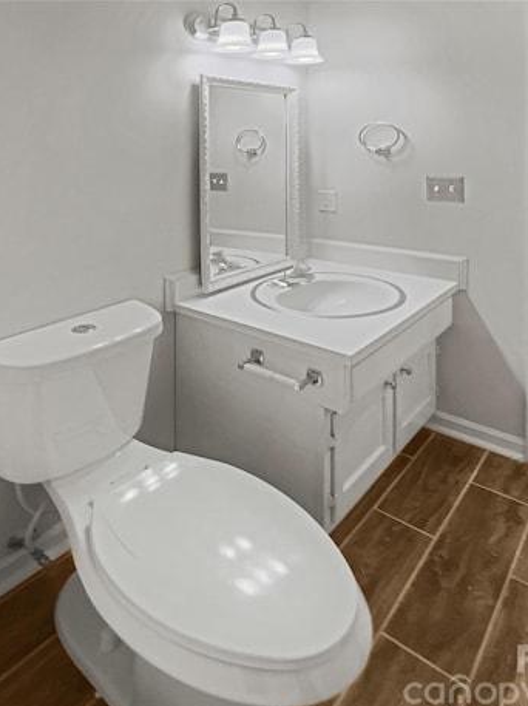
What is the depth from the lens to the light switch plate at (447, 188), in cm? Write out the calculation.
Edges: (425, 189), (464, 189)
Actual size parallel to the image plane: about 14.5 cm
Apparent size = 464 - 425 = 39 px
Focal length: about 580 px
Depth = focal length * actual size / apparent size = 580 * 14.5 / 39 = 215.6 cm
